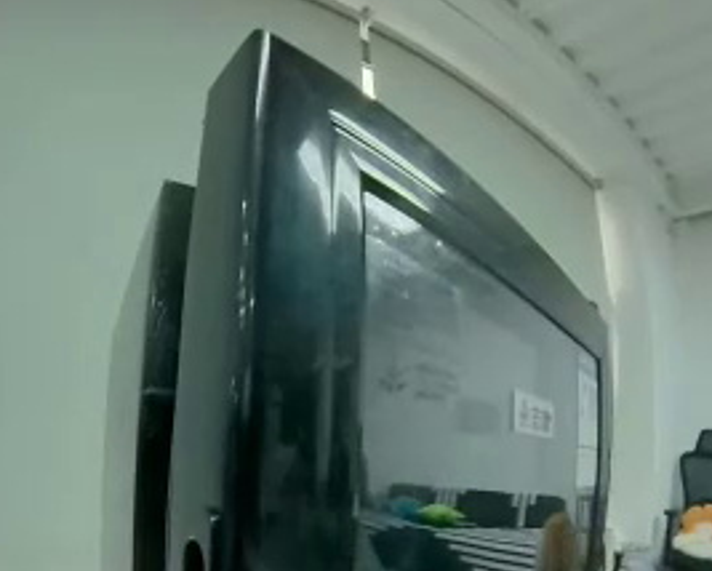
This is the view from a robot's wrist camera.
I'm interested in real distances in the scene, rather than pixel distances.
> Distance between point (17, 425) and point (276, 102) please
about 89.4 centimetres
> How far apart are point (281, 500) and point (484, 318) in real space, point to point?
about 12.6 centimetres
> Estimate the distance from the camera to point (484, 318).
about 18.7 centimetres
